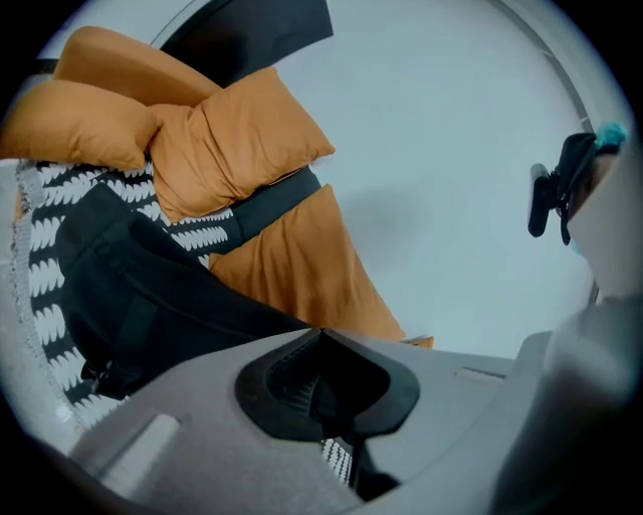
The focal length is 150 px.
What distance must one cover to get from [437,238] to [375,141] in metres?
0.403

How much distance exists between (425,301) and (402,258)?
0.214 meters

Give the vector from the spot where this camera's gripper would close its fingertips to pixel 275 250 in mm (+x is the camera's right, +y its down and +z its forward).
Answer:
(-115, -66, 232)

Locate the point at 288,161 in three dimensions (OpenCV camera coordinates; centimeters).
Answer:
(-9.1, -26.1, 37.3)

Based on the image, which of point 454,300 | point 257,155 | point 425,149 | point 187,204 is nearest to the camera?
point 187,204

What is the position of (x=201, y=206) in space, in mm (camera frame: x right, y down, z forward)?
(-300, -123, 309)

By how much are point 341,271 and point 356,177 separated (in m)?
0.336

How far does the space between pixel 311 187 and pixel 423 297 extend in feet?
1.894

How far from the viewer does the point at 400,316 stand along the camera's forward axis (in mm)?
559

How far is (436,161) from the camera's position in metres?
0.394

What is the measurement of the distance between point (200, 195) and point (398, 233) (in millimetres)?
597

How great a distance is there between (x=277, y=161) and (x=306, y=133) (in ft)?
0.382

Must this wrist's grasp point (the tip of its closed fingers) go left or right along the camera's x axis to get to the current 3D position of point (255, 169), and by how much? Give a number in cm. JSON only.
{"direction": "left", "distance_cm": 18.1}

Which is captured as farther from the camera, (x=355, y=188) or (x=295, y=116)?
(x=355, y=188)

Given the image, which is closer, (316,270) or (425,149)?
(316,270)

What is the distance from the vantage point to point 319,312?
34.7 cm

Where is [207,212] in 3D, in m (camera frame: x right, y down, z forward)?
(-0.304, -0.115, 0.338)

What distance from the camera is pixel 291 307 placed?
0.339 meters

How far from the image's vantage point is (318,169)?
492mm

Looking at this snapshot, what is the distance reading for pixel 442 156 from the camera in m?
0.382

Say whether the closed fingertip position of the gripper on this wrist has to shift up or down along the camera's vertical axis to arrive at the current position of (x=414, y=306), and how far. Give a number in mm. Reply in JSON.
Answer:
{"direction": "down", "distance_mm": 148}

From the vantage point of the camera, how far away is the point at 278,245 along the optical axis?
0.343 m

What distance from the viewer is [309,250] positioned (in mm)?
341

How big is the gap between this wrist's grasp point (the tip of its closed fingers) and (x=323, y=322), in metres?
0.264

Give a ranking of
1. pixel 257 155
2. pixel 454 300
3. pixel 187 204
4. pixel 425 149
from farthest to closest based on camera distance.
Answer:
pixel 454 300 > pixel 425 149 > pixel 257 155 > pixel 187 204

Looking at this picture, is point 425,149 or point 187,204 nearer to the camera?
point 187,204

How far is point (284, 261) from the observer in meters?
0.339
